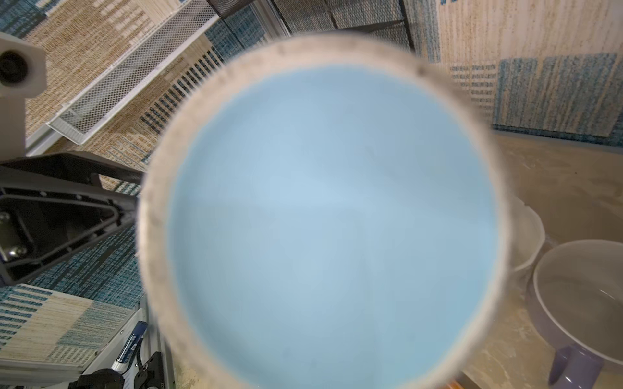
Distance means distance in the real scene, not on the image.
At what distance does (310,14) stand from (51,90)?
1.796 feet

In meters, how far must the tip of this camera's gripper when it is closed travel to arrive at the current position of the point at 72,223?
0.176

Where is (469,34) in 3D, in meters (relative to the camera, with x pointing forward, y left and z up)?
(0.325, -0.240, 0.219)

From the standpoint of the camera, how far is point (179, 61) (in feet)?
1.722

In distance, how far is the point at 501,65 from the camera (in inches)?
12.77

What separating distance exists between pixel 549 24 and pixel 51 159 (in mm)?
517

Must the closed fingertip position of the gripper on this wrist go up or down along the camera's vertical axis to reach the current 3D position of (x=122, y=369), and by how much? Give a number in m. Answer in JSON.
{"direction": "down", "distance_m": 0.344}

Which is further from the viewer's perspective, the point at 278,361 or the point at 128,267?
the point at 128,267

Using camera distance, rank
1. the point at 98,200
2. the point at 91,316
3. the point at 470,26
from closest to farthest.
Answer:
1. the point at 98,200
2. the point at 470,26
3. the point at 91,316

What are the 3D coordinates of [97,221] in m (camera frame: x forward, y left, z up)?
(0.152, 0.146, -0.019)

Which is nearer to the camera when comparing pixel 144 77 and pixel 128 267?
pixel 144 77

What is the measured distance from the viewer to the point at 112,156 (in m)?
0.512

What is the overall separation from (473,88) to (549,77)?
9.1 cm

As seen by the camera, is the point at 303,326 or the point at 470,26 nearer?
the point at 303,326

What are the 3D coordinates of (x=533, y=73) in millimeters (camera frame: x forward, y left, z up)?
(305, -315, 155)

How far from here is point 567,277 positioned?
0.240 m

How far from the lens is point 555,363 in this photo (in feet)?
0.653

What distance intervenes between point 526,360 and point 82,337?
948 millimetres

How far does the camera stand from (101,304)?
60.2 cm

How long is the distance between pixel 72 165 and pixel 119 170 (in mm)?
32

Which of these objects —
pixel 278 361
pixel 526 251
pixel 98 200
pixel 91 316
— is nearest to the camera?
pixel 278 361

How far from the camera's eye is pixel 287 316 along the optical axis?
6.5 cm

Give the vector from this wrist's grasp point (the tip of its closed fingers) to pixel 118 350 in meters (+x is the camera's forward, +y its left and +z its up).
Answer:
(0.486, 0.503, -0.344)

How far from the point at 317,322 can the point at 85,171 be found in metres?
0.215

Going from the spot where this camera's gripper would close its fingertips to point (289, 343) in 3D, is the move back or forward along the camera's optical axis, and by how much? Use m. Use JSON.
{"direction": "back", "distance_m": 0.029}

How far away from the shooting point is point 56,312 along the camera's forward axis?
1.797ft

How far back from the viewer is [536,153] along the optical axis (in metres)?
0.322
